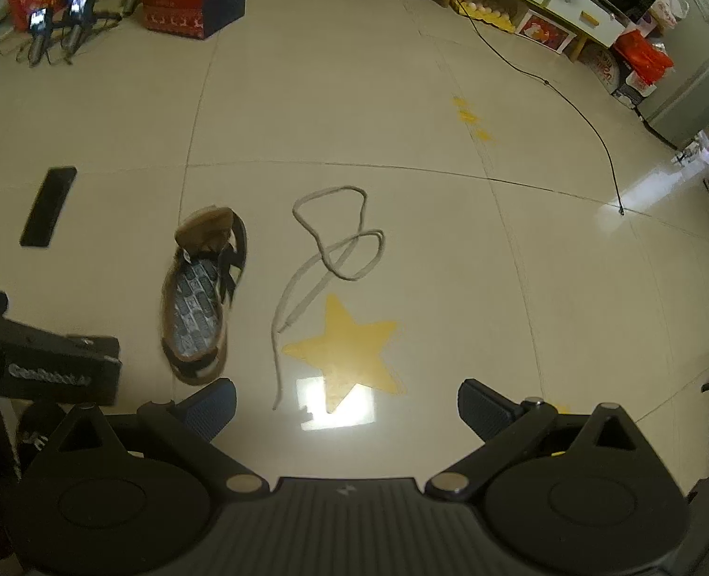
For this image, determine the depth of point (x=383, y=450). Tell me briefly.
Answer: In this image, the depth of point (x=383, y=450) is roughly 47.2 centimetres.
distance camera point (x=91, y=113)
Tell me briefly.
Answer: Seen from the camera, point (x=91, y=113) lies at a depth of 53.5 centimetres.
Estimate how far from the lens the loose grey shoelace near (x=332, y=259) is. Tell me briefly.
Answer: Along the camera's viewing axis, the loose grey shoelace near (x=332, y=259) is 55.4 centimetres out.
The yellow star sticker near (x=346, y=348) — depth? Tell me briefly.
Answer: Measured from the camera, the yellow star sticker near (x=346, y=348) is 51.2 centimetres away.
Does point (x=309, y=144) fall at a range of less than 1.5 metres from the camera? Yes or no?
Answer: yes
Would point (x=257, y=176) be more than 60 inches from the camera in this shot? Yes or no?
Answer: no
